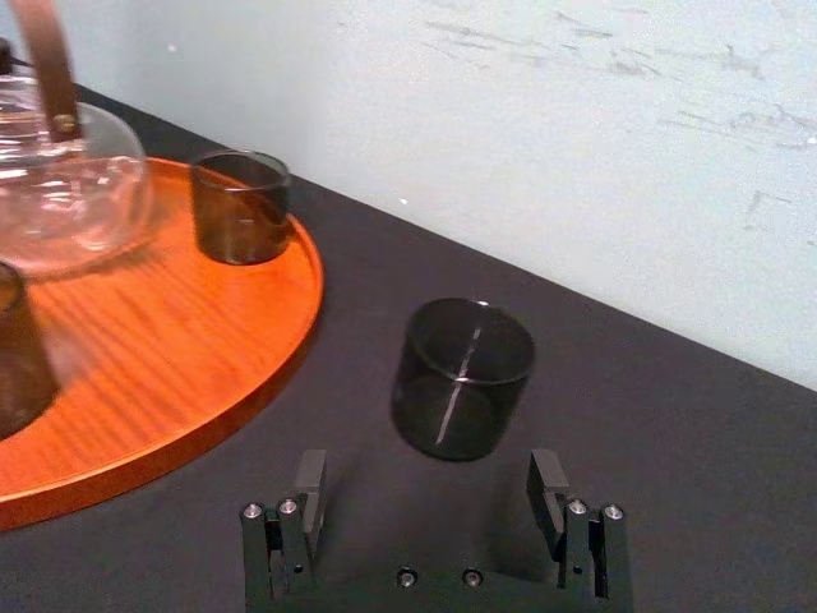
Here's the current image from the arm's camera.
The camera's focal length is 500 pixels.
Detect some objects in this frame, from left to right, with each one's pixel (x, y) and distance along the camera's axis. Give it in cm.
- clear glass teapot: [74, 181]; 28.0 cm
- orange round tray: [162, 350]; 27.9 cm
- dark glass cup: [240, 199]; 32.4 cm
- dark glass cup: [465, 367]; 29.9 cm

